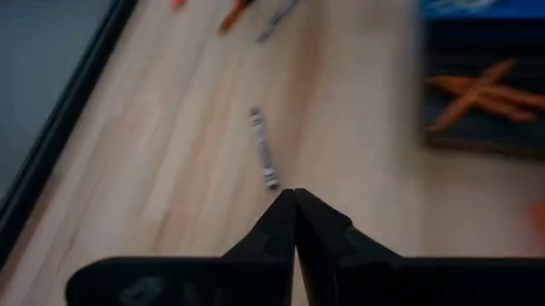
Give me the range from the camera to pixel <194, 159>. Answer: Around 284 millimetres
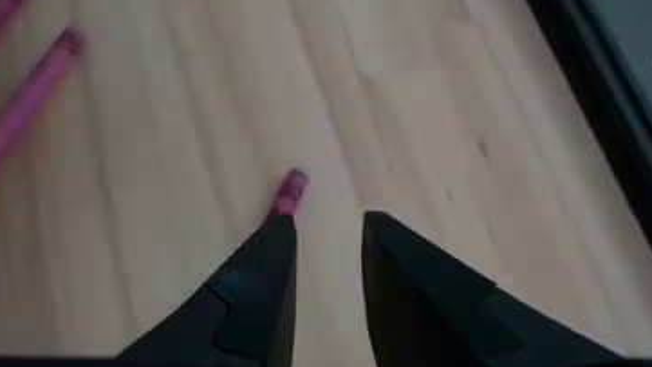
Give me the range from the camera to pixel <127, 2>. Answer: Around 230 millimetres
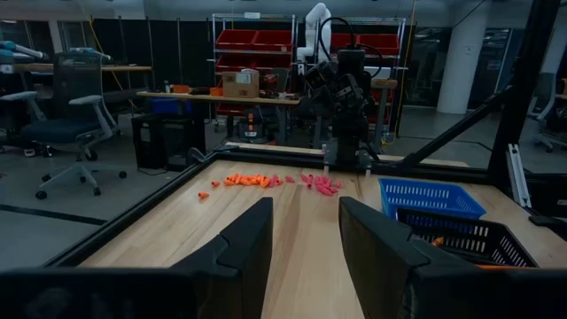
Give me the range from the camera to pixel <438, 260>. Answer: Around 61 millimetres
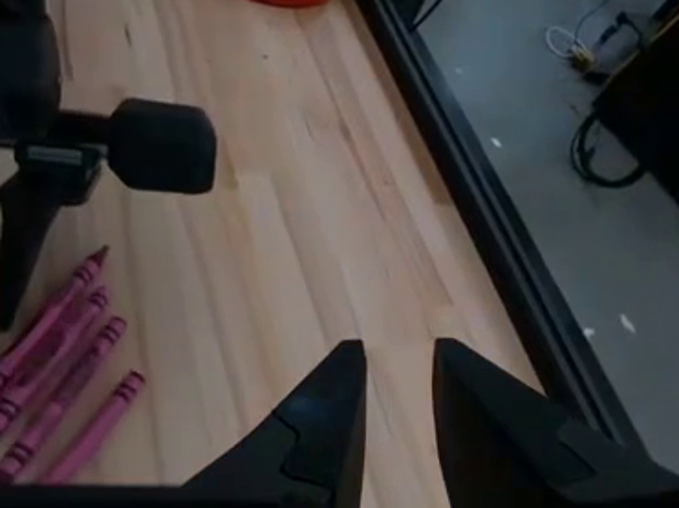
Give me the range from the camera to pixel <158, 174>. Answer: Around 222 millimetres
